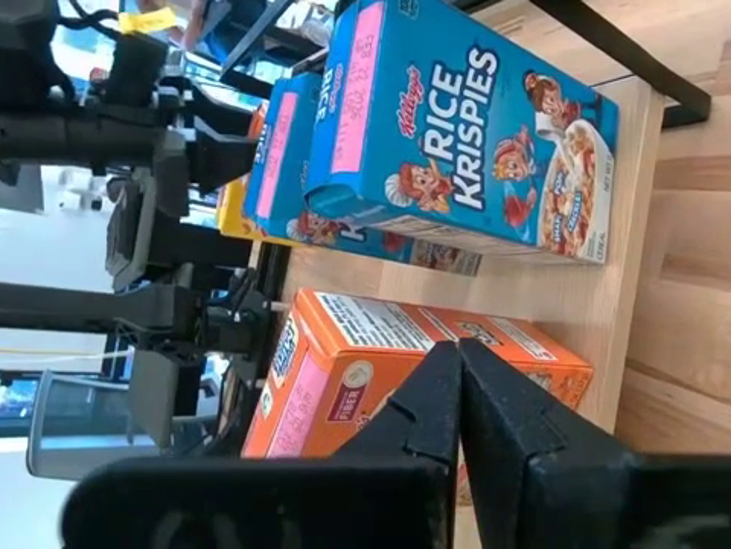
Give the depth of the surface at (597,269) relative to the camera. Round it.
21 centimeters.
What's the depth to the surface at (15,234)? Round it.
288 centimeters.
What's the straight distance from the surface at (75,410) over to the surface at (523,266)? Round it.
199 centimeters.
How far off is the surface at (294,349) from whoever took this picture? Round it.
16 centimeters.
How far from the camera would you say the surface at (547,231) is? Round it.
19 centimeters.
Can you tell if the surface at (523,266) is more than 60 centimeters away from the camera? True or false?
False.
